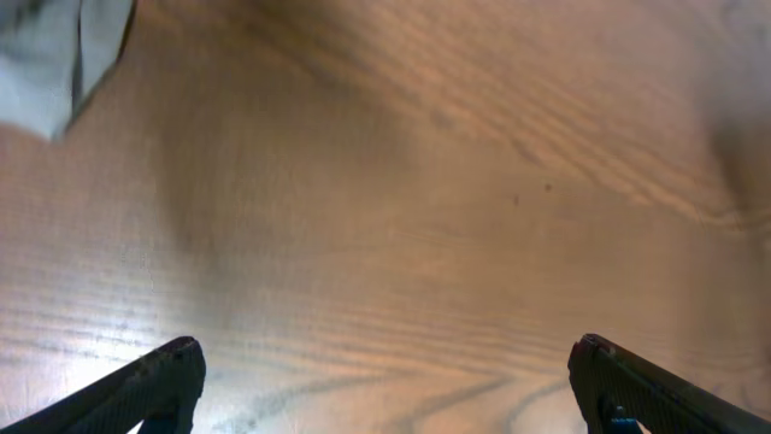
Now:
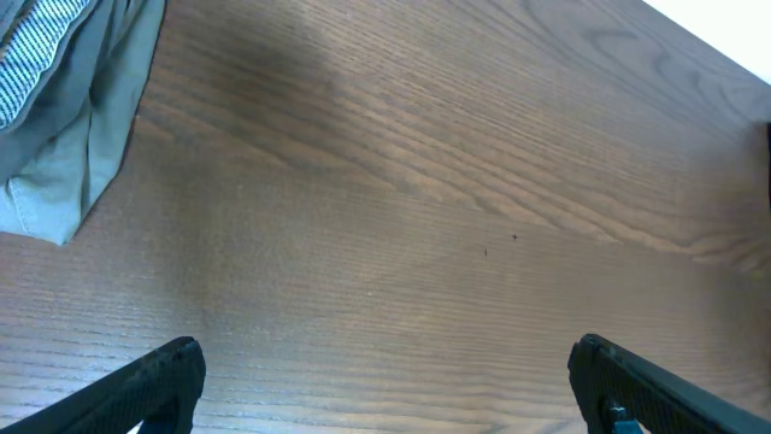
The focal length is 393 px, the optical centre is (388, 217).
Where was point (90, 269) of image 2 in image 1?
[85, 172]
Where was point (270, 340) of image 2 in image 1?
[282, 270]
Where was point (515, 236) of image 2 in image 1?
[548, 186]
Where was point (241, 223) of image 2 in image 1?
[257, 139]
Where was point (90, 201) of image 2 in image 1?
[84, 91]
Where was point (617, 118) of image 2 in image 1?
[672, 69]
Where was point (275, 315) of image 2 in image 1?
[288, 244]
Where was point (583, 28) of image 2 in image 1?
out of view
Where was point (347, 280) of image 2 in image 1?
[368, 214]
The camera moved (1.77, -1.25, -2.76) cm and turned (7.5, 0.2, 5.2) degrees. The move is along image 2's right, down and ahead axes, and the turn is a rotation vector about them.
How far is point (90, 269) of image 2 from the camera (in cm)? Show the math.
Match in image 1: (85, 172)
Lens distortion: small
Corrected for the turn = (85, 172) rotated by (-7.5, -0.2, -5.2) degrees = (83, 251)
Shift in y = 251 - 269 = -18 px
Pixels from centre = 251 - 217 = 34 px
Depth = (focal length × move down - pixels from centre × move ahead) / shift = (393 × (-1.25) - 34 × (-2.76)) / (-18) = (-491.25 - (-93.84)) / (-18) = -397.41 / (-18) = 22.1 cm
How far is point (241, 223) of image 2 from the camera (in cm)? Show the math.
Match in image 1: (257, 139)
Lens distortion: small
Corrected for the turn = (257, 139) rotated by (-7.5, -0.2, -5.2) degrees = (253, 203)
Shift in y = 203 - 223 = -20 px
Pixels from centre = 203 - 217 = -14 px
Depth = (focal length × move down - pixels from centre × move ahead) / shift = (393 × (-1.25) - (-14) × (-2.76)) / (-20) = (-491.25 - 38.64) / (-20) = -529.89 / (-20) = 26.5 cm
